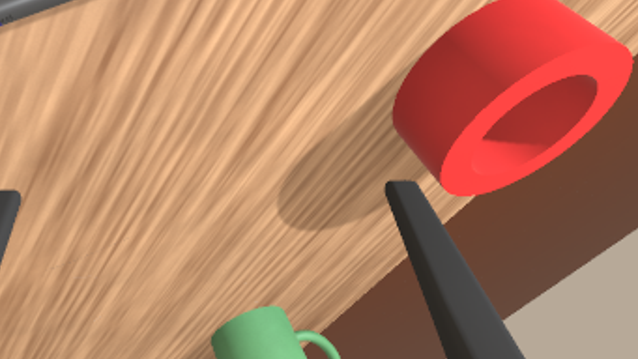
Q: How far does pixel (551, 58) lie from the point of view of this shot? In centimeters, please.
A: 26.9
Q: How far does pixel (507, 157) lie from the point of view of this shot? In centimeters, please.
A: 35.4
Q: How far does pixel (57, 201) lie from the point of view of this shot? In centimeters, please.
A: 24.6
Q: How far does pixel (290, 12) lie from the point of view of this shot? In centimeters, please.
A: 22.9
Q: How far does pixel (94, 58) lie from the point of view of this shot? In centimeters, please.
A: 19.5
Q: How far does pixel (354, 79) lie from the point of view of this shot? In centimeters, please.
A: 28.7
